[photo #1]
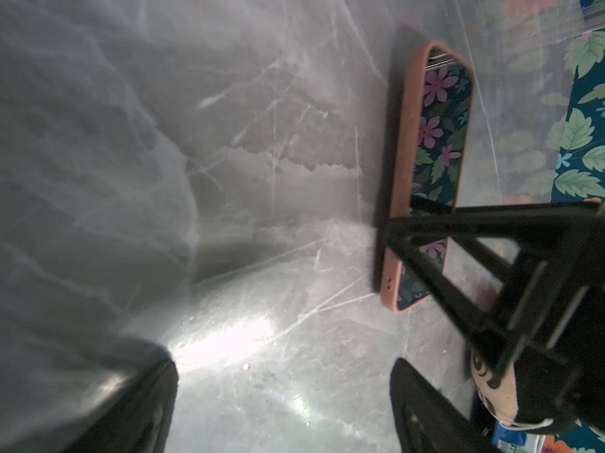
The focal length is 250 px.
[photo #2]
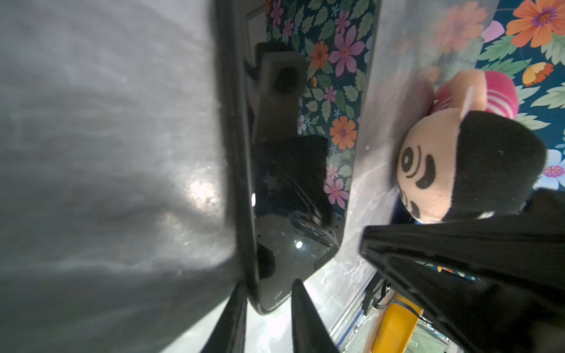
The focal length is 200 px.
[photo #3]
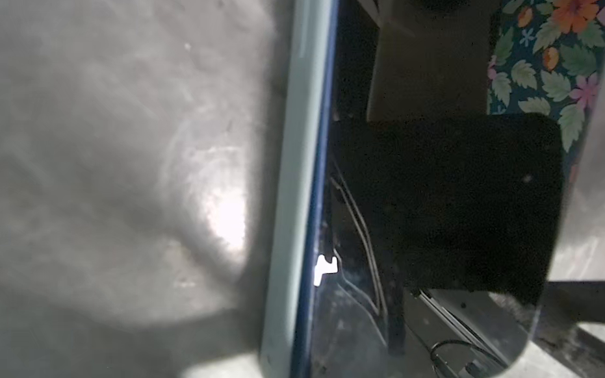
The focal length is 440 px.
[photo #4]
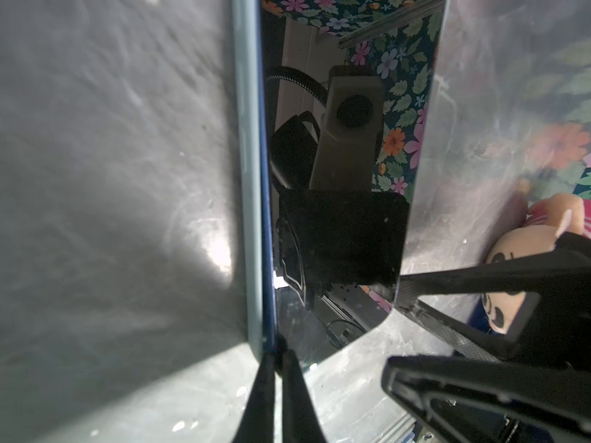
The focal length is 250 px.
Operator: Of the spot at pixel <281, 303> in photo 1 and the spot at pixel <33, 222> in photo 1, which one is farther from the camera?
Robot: spot at pixel <281, 303> in photo 1
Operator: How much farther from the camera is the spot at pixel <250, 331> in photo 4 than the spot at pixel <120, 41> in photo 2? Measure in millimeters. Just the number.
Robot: 55
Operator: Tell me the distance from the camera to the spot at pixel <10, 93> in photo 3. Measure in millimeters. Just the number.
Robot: 61
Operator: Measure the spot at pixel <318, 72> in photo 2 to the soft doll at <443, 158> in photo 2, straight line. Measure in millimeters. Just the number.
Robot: 147
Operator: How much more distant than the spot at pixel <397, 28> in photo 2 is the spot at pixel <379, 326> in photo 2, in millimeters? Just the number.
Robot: 478
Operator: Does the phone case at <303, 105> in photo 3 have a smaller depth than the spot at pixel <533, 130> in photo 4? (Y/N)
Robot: Y
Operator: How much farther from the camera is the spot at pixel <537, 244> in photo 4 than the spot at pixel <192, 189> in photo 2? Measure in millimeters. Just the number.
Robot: 166
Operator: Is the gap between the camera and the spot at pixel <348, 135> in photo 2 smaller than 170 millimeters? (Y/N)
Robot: Y
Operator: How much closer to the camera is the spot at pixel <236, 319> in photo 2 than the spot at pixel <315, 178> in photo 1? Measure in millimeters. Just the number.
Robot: 61
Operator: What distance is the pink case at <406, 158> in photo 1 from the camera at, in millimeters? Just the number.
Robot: 160
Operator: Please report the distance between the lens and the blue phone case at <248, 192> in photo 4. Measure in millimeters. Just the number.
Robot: 78
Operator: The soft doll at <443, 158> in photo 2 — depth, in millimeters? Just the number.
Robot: 161
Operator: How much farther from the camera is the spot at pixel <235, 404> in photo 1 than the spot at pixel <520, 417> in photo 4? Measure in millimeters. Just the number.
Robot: 34
